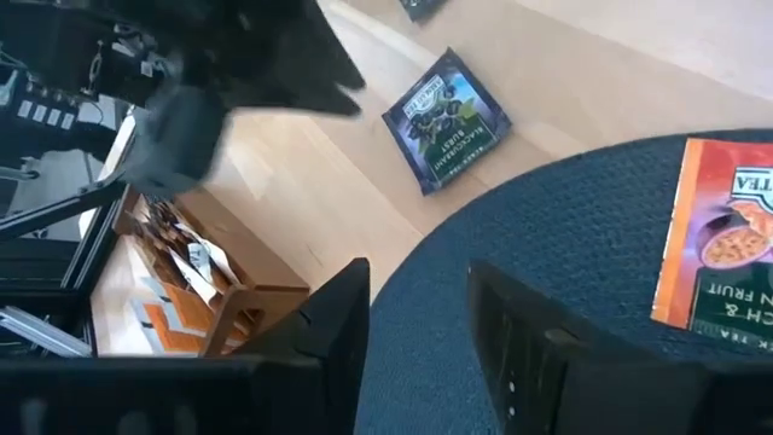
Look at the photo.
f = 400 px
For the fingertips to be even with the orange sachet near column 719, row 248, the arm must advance 4.1 centimetres.
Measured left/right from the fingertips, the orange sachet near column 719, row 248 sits 11.8 centimetres right.
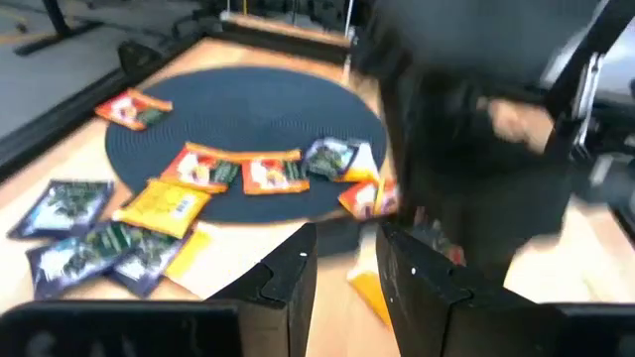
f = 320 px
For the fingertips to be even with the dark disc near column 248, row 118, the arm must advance 38.0 centimetres.
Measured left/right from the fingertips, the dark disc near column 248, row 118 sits 11.8 centimetres left.
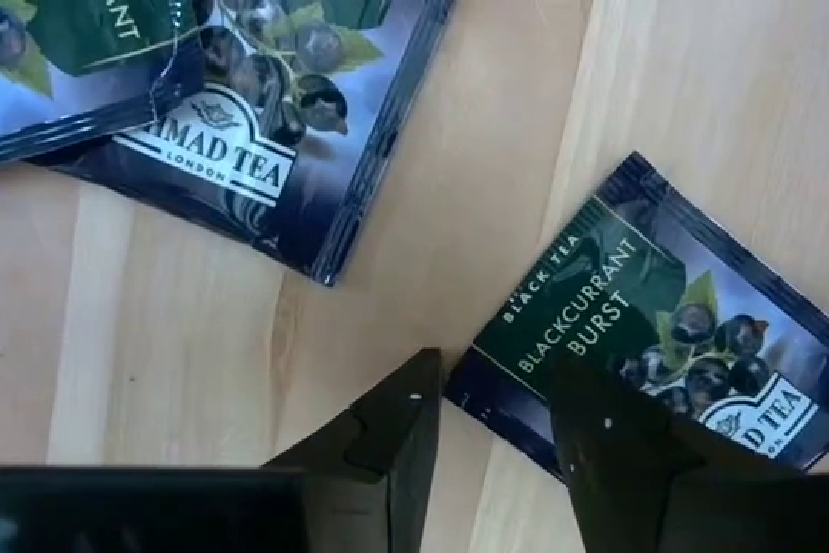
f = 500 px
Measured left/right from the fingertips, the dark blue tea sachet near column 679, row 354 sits 3.4 centimetres right.
